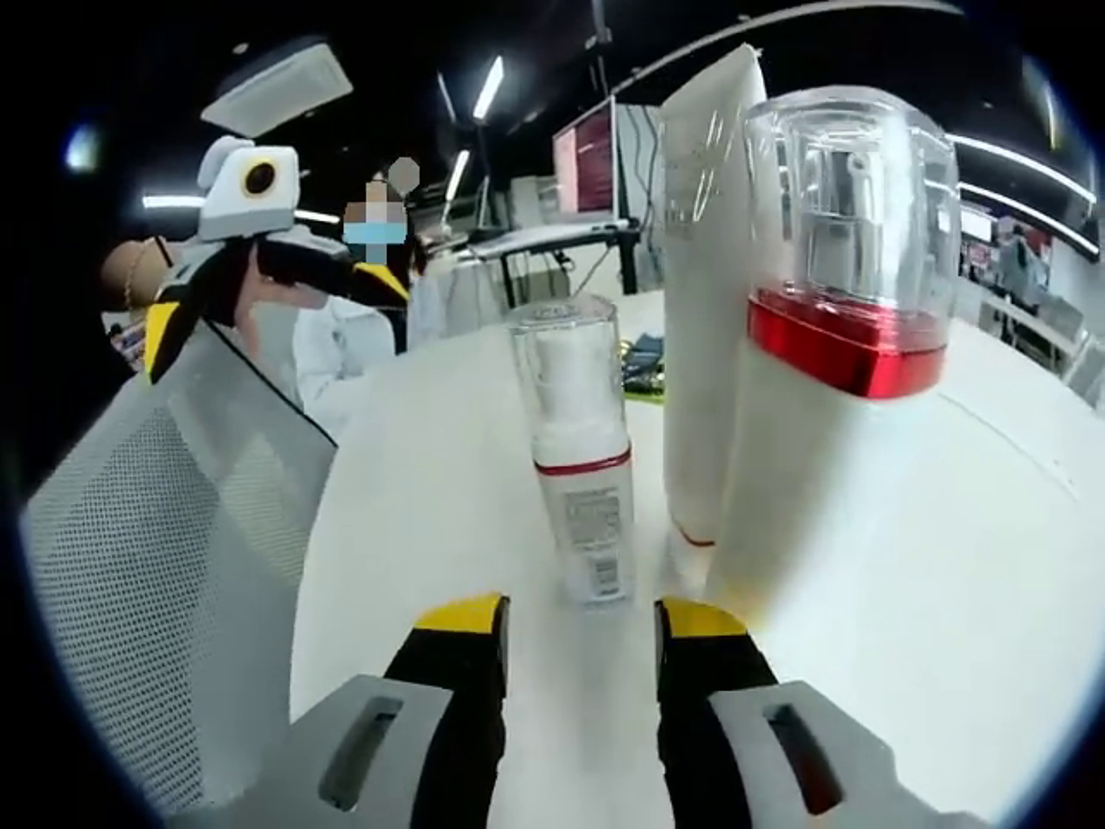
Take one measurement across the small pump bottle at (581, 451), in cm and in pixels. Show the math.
Actual span ≈ 2.8 cm
Opposite edges: (532, 460), (629, 443)
Span in the image = √((629 - 532)² + (460 - 443)²) = 98 px
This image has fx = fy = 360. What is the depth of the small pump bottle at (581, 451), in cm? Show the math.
Distance from the camera = focal length × actual span / span in the image = 360 × 2.8 / 98 = 10.3 cm
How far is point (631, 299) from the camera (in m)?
0.587
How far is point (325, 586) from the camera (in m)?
0.160
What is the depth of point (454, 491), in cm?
22.3
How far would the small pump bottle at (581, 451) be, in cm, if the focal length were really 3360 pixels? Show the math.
Distance from the camera = focal length × actual span / span in the image = 3360 × 2.8 / 98 = 96.0 cm
